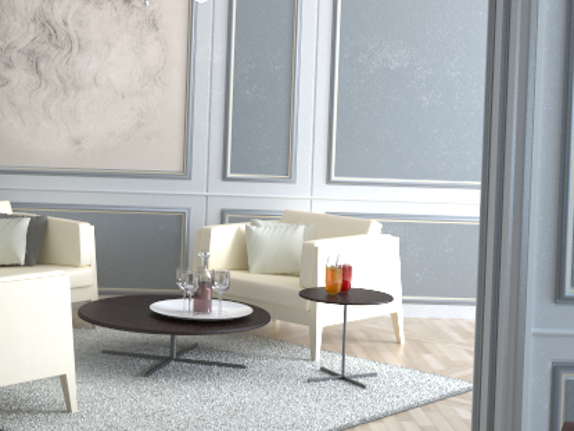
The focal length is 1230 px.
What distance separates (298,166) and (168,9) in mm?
1149

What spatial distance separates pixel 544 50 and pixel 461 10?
3712 mm

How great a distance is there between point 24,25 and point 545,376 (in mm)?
4211

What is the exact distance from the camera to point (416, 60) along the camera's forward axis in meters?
6.93

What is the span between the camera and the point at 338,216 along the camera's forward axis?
644 cm

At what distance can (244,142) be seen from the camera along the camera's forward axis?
6.89 metres

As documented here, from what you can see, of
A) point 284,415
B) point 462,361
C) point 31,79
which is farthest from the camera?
point 31,79

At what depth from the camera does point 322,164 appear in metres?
6.95

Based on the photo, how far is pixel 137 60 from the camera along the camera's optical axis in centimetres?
678

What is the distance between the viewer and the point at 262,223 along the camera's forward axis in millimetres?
6472

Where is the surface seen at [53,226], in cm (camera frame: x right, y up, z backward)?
(-120, -6, -631)

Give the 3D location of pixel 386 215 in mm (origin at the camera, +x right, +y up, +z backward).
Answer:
(556, 4, -7009)

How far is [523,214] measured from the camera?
3.35m

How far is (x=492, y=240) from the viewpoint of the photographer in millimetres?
3508

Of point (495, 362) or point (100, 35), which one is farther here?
point (100, 35)

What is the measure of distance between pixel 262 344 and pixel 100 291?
121 centimetres

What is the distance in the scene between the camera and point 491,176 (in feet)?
11.6

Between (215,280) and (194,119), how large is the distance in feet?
5.10

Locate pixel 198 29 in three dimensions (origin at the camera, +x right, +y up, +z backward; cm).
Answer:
(-49, 104, -680)

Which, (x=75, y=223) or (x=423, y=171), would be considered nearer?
(x=75, y=223)

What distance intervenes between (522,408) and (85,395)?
7.15ft

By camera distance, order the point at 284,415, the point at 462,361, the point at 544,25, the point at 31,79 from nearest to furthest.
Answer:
the point at 544,25 < the point at 284,415 < the point at 462,361 < the point at 31,79

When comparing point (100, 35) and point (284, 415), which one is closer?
point (284, 415)
